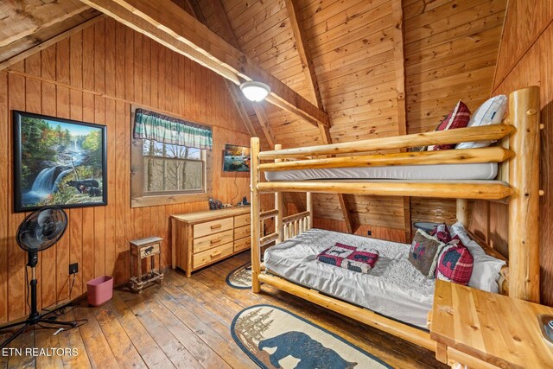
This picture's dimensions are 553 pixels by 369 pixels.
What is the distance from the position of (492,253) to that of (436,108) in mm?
1888

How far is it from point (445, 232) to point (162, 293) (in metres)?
3.25

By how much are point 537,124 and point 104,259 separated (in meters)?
4.06

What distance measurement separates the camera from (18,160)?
1.95 meters

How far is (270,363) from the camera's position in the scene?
5.17 feet

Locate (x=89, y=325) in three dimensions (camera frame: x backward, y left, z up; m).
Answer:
(-2.00, 1.85, -1.39)

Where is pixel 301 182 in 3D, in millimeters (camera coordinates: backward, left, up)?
(-2098, -265, 18)

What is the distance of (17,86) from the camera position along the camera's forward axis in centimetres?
196

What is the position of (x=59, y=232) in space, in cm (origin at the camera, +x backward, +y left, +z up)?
(-201, 216, -47)

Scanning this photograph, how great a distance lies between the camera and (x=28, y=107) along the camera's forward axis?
6.66 feet

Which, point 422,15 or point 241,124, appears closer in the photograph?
point 422,15

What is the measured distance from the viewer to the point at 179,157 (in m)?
3.36

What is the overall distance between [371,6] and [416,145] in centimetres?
202

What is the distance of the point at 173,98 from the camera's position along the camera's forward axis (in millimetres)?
3221

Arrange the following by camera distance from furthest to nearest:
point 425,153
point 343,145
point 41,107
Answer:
point 41,107 → point 343,145 → point 425,153

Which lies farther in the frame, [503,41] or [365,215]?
[365,215]

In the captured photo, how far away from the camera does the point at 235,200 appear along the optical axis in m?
4.32

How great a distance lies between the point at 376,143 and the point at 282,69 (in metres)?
2.40

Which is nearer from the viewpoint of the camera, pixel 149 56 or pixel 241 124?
pixel 149 56

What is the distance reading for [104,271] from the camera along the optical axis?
2.57 metres

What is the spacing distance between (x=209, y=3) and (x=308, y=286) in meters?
4.36

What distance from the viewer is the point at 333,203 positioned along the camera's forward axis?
4.47 metres

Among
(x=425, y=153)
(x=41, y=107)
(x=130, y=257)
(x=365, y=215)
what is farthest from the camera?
(x=365, y=215)
